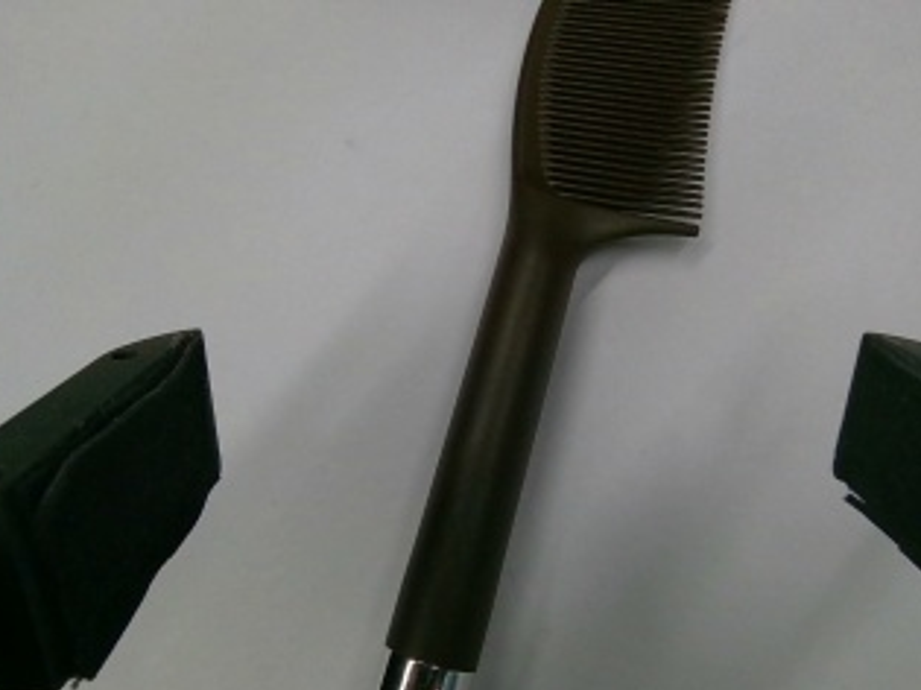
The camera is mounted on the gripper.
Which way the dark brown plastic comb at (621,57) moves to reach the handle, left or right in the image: left.
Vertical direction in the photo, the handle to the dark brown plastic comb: up.
